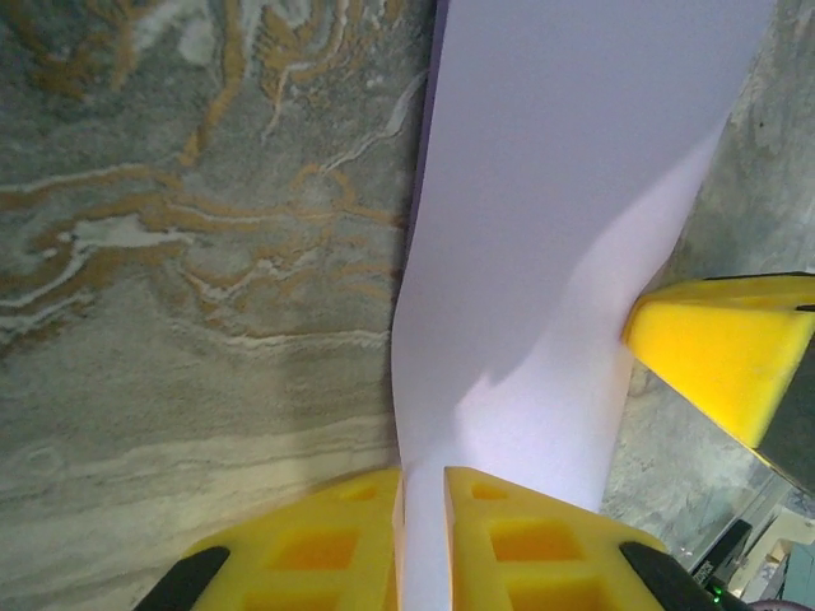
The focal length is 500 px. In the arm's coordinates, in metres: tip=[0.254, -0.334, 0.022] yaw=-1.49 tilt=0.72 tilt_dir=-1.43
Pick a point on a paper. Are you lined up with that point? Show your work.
Paper: at (581, 111)
Going straight down, the gripper lands at: (396, 474)
Error right in the picture ≈ 0.046 m
Error up in the picture ≈ 0.065 m
Picture right, in the arm's axes = (cos(yaw), sin(yaw)) = (cos(-1.49), sin(-1.49)) = (0.081, -0.997)
Picture up, in the arm's axes = (-sin(yaw), cos(yaw)) = (0.997, 0.081)
Move = error right × picture right + error up × picture up = 0.046 × (0.081, -0.997) + 0.065 × (0.997, 0.081) = (0.069, -0.041) m
New position = tip + move = (0.254, -0.334) + (0.069, -0.041) = (0.323, -0.375) m
Length of the move = √(0.069² + (-0.041)²) = 0.080 m
Lined up (within 0.02 m)? 0.080 ≥ 0.02, so no
